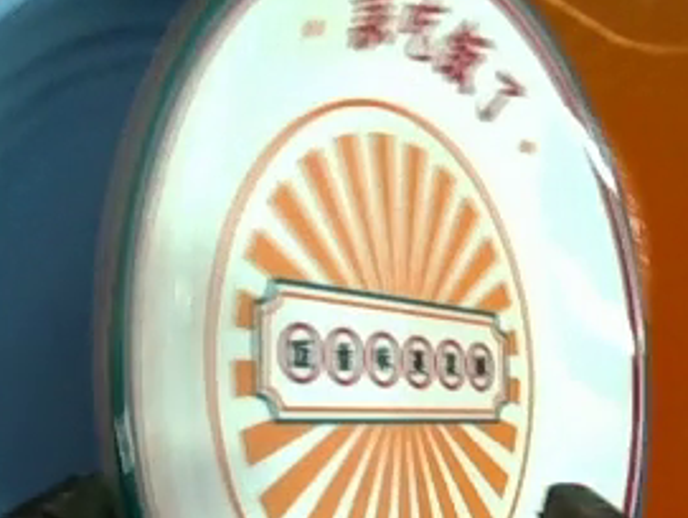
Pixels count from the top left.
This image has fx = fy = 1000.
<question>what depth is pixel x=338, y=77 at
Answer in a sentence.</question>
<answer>In this image, the depth of pixel x=338, y=77 is roughly 7.4 in.</answer>
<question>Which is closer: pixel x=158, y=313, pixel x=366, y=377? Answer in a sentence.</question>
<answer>Of pixel x=366, y=377 and pixel x=158, y=313, the one nearer the lens is pixel x=158, y=313.</answer>
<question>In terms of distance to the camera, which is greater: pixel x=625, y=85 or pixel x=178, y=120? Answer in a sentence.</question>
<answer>Of pixel x=625, y=85 and pixel x=178, y=120, the one farther from the camera is pixel x=625, y=85.</answer>
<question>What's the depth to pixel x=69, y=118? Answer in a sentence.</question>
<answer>The z-distance from the camera to pixel x=69, y=118 is 7.3 in.</answer>
